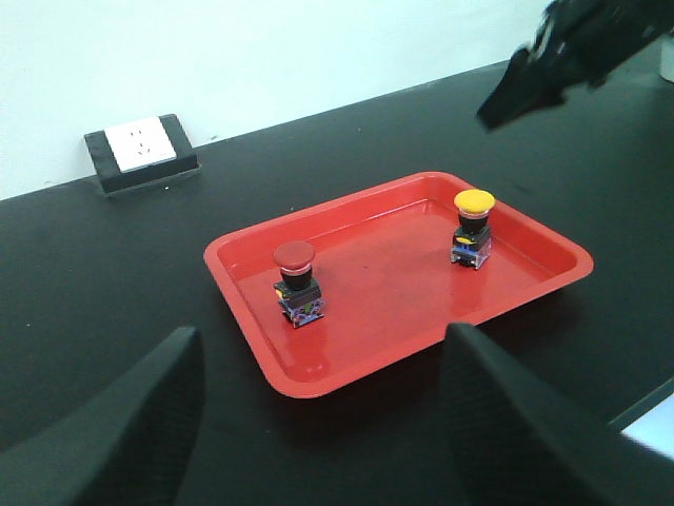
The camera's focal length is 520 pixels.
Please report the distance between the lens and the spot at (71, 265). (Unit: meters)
Somewhere near 0.635 meters.
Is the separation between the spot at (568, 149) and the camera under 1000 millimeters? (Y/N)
Y.
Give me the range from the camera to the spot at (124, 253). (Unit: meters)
0.644 meters or so.
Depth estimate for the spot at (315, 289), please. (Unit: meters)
0.486 meters or so.
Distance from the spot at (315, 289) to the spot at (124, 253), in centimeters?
Estimated: 28.7 centimeters.
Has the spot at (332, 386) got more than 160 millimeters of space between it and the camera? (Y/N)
Y.
